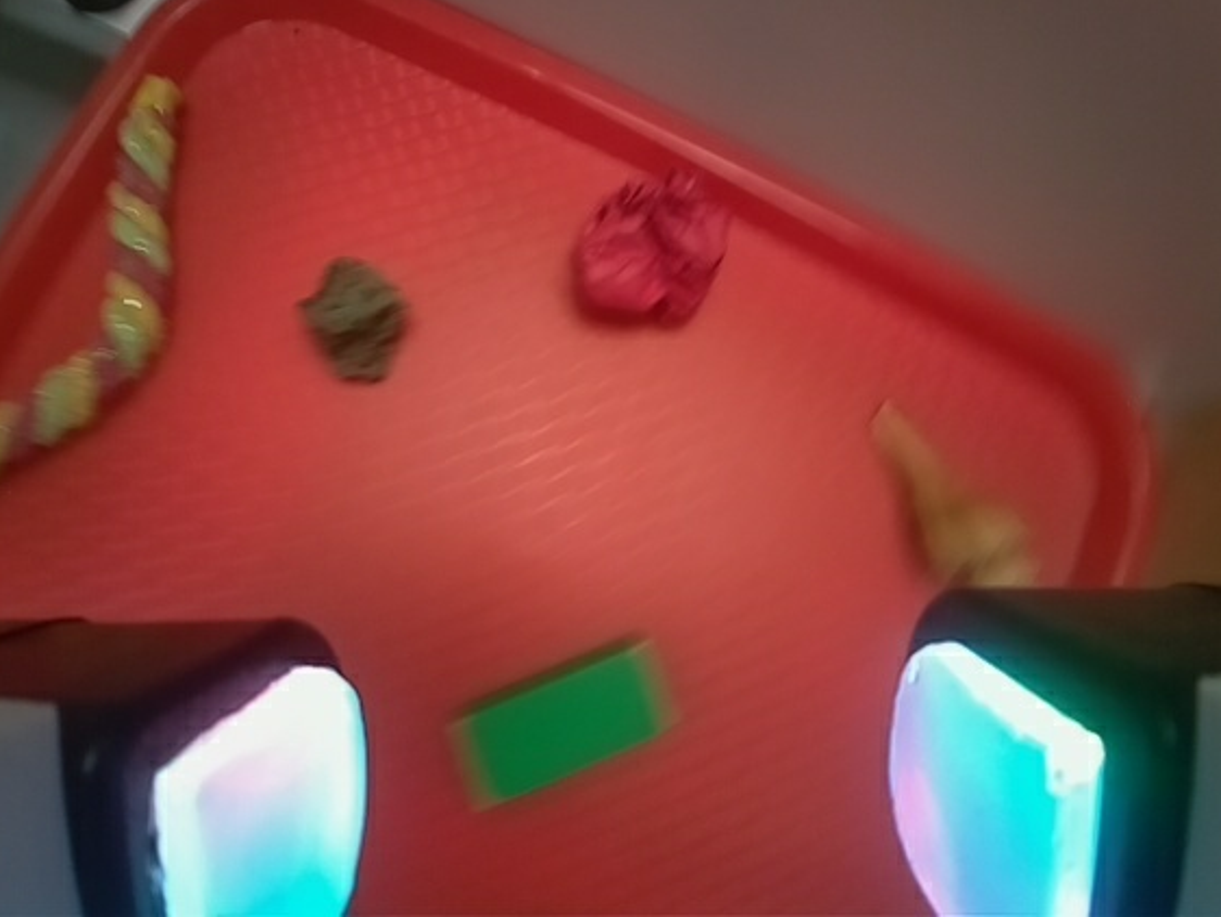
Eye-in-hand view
Report the longest visible dimension of the green rectangular block.
Options: 0.08 meters | 0.19 meters | 0.12 meters | 0.05 meters
Answer:
0.08 meters
Tell me the width of the green rectangular block in the real world.
Options: 0.01 meters | 0.06 meters | 0.02 meters | 0.04 meters
Answer:
0.04 meters
I'm wondering whether the lumpy brown-grey rock is less wide than 0.06 meters.
Options: Yes | No
Answer:
Yes
So how far away from us is the lumpy brown-grey rock in this picture?
Options: 1.05 meters | 0.51 meters | 0.25 meters
Answer:
0.25 meters
How far is the crumpled dark red ball from where the picture was taken?
Options: 0.14 meters | 0.27 meters
Answer:
0.27 meters
